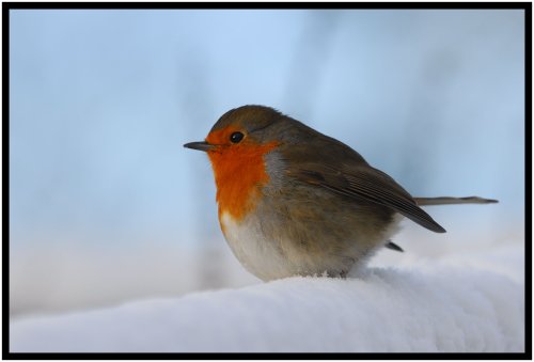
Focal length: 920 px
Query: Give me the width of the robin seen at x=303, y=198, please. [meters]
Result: I'd put it at 0.064 m.
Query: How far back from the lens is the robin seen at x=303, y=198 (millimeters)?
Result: The depth is 373 mm.
